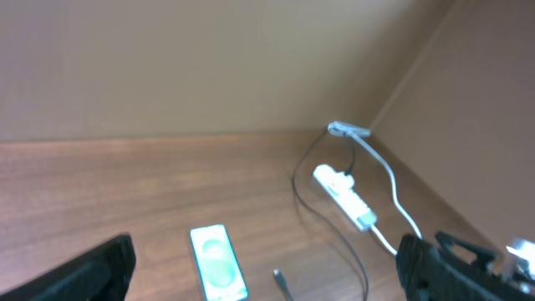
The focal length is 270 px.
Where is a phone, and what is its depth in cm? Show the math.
Pixel: (220, 271)
Edge pixels: (199, 269), (236, 260)
Apparent size = √((236 - 199)² + (269 - 260)²) = 38 px
True size ≈ 6.7 cm
Distance = focal length · true size / apparent size = 270 · 6.7 / 38 = 47.6 cm
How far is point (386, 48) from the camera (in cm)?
84.7
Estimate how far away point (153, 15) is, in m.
0.50
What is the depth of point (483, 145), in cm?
79.7
